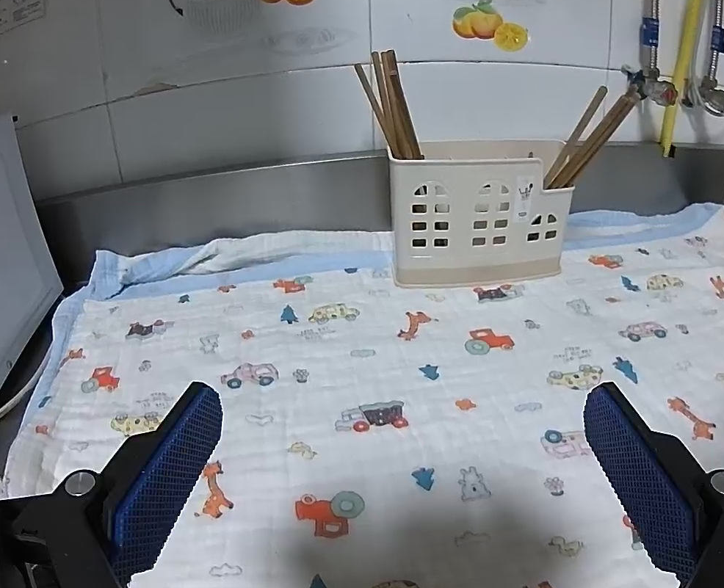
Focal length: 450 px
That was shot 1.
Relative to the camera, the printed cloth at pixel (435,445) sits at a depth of 313mm.
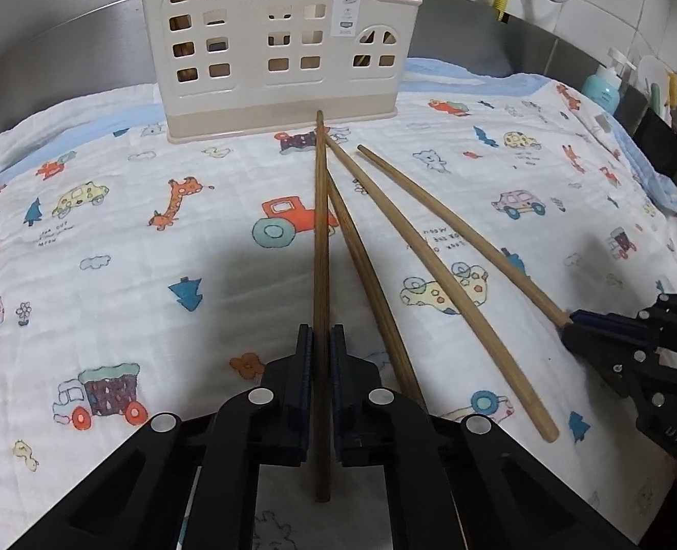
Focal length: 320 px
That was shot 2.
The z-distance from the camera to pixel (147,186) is 169mm.
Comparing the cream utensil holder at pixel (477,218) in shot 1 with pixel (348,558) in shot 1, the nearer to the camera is pixel (348,558) in shot 1.
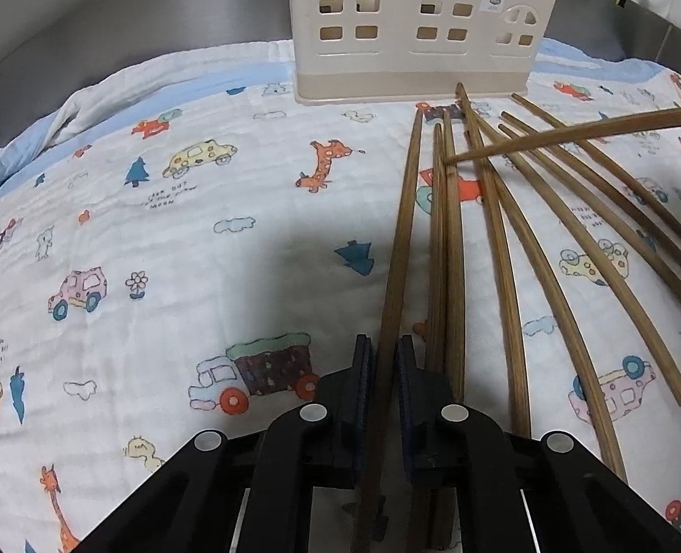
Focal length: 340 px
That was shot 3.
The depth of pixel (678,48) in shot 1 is 477mm.
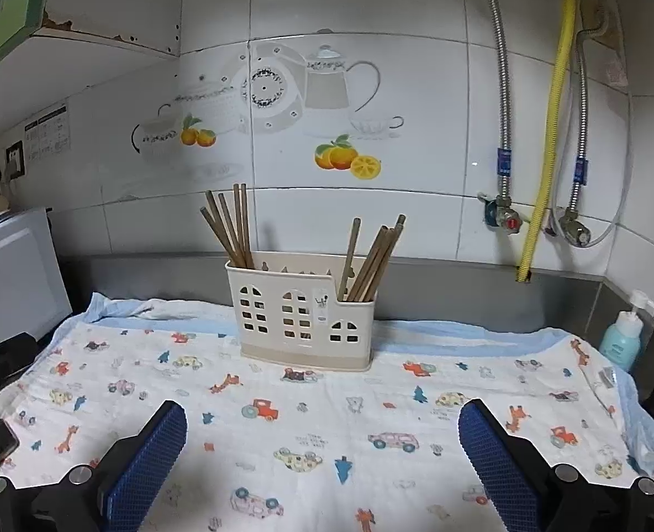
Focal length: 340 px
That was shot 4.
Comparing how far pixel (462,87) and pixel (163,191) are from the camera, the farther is pixel (163,191).
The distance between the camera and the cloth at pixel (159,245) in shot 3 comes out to 160mm.
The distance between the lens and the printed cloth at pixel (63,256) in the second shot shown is 132mm.
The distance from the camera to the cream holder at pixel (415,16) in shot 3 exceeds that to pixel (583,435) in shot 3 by 61mm.
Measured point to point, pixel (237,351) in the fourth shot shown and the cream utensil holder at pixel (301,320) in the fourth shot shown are 134mm apart.
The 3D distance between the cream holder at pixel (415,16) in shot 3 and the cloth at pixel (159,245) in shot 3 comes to 199mm.
